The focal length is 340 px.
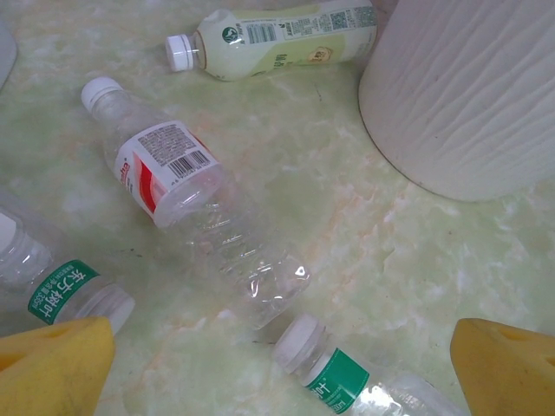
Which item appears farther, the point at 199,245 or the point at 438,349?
the point at 438,349

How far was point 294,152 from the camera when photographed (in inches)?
13.21

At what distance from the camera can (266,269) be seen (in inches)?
10.50

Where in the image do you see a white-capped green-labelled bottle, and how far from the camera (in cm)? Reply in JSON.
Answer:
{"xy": [342, 377], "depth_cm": 21.6}

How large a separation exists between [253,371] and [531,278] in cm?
29.1

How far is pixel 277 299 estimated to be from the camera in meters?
0.268

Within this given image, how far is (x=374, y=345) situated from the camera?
0.278 m

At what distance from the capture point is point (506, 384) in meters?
0.072

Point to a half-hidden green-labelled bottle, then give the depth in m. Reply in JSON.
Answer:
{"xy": [52, 290], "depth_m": 0.201}

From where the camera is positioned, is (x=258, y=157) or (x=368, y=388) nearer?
(x=368, y=388)

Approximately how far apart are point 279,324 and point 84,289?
0.141 metres

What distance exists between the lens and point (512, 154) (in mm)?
242

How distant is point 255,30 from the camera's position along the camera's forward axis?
1.008 ft

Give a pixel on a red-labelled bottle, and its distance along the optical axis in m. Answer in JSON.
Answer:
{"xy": [186, 204], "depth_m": 0.232}

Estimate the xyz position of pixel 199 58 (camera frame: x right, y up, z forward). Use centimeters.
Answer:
(-7.2, 13.7, 31.2)

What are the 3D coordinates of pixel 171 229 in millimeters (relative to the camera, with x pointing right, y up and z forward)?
(-75, -15, 242)

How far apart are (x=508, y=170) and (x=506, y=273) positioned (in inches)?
5.06

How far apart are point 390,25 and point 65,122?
29.6cm

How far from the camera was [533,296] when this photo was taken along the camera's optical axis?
1.085ft

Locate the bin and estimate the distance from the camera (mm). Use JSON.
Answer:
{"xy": [468, 96], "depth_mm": 230}

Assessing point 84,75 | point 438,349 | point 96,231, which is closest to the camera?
point 96,231

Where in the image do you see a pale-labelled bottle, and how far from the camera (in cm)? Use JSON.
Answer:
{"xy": [277, 39], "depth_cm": 31.8}
